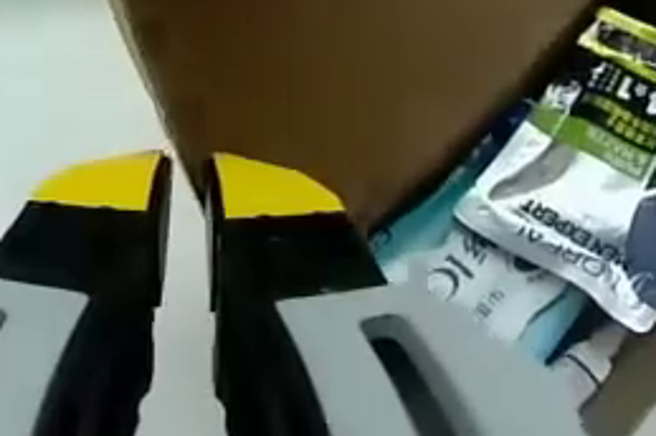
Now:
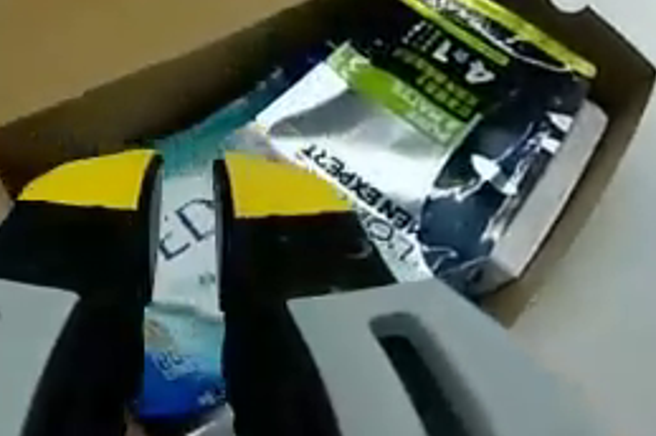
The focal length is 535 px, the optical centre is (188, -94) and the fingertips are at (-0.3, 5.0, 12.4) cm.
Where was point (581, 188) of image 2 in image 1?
out of view
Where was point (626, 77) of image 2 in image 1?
out of view
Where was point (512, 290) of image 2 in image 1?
out of view
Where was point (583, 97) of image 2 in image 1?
out of view
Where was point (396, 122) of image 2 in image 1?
[597, 166]
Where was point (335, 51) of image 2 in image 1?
[533, 108]
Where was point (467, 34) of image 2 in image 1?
[643, 67]
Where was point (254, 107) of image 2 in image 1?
[472, 174]
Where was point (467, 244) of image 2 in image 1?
out of view
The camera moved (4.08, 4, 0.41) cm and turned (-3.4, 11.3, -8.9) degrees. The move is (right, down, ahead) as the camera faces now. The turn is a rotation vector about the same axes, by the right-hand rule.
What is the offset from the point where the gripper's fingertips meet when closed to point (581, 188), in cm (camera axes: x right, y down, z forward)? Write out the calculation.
In image 1: out of view, so can't triangulate
Depth by eye: about 16.9 cm
Right of the camera: about 17.9 cm
Down from the camera: about 12.9 cm
From the fingertips = (right, down, depth) - fingertips = (17.9, 12.9, 16.9) - (-0.3, 5.0, 12.4) = (18.2, 7.9, 4.5) cm
Between the fingers? no
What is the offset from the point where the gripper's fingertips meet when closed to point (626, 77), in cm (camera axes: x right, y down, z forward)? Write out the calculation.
In image 1: out of view, so can't triangulate
Depth by eye: about 21.1 cm
Right of the camera: about 24.4 cm
Down from the camera: about 9.5 cm
From the fingertips = (right, down, depth) - fingertips = (24.4, 9.5, 21.1) - (-0.3, 5.0, 12.4) = (24.7, 4.5, 8.7) cm
Between the fingers? no
